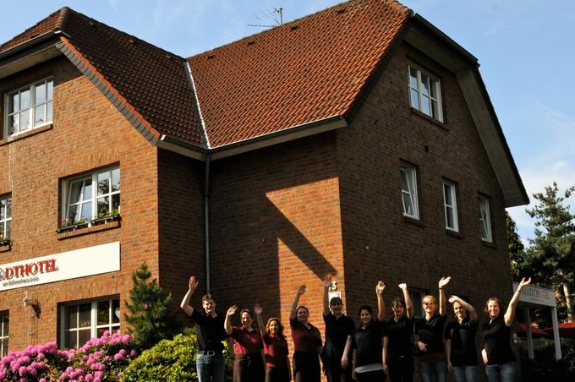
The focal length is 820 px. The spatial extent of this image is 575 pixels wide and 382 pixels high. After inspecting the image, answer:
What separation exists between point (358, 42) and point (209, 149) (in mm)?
4218

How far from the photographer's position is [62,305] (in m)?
17.2

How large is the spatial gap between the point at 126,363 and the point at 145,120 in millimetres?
4836

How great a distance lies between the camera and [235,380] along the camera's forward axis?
11.6m

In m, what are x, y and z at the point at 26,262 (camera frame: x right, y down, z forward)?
(-5.76, 1.58, 17.90)

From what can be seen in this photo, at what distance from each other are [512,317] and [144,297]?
6832 millimetres

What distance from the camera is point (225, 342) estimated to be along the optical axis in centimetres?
1432

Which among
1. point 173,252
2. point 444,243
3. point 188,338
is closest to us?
point 188,338

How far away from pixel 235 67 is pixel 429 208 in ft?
19.6

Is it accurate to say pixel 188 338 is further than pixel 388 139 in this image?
No

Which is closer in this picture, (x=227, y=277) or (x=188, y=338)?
(x=188, y=338)

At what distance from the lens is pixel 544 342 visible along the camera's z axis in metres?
24.1

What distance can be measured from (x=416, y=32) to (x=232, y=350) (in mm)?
8436

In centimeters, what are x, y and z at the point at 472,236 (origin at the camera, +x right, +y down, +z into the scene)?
(455, 112, 2033)

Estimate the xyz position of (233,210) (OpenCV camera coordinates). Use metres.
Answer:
(-1.10, 0.39, 16.73)

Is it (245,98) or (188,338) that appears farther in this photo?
(245,98)

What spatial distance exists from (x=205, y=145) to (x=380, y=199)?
379 centimetres

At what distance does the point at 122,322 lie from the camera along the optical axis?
1562 cm

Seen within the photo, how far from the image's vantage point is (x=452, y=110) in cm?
2085

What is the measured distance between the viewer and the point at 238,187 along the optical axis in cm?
1685

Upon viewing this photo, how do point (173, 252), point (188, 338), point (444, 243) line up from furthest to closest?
point (444, 243), point (173, 252), point (188, 338)

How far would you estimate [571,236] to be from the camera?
43.3 m

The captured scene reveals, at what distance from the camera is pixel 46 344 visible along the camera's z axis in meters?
14.6
